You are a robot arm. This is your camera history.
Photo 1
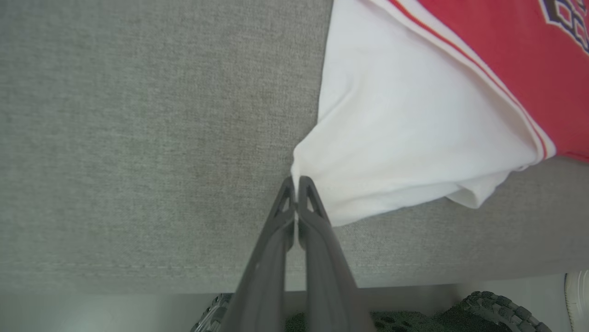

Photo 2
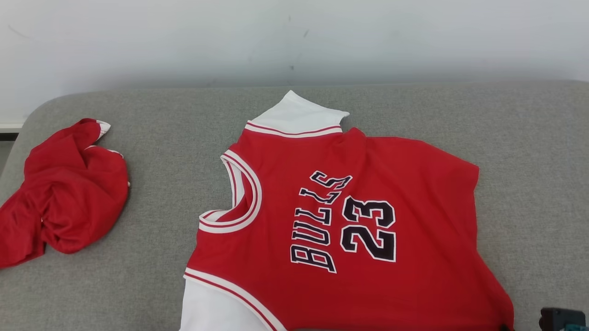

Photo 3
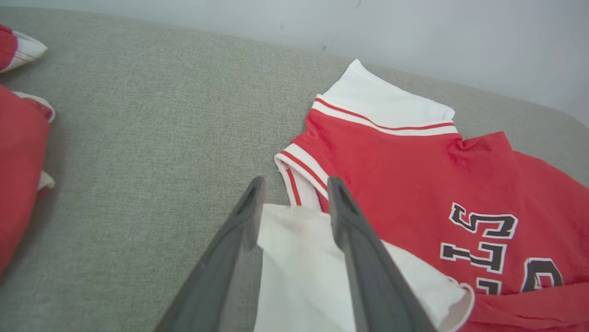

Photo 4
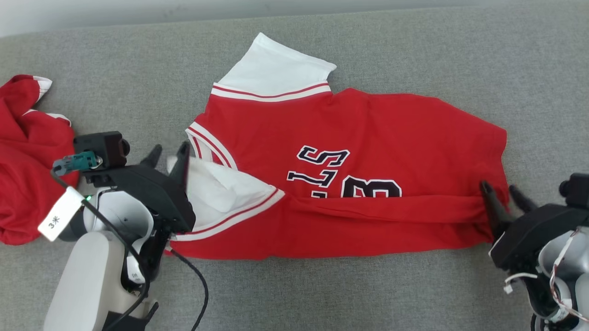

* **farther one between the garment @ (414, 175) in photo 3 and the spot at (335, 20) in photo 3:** spot at (335, 20) in photo 3
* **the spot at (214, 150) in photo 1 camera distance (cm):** 10.2
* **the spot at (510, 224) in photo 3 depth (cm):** 18.4
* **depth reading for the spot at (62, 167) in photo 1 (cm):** 9.2
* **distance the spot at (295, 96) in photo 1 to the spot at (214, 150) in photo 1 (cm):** 4.5
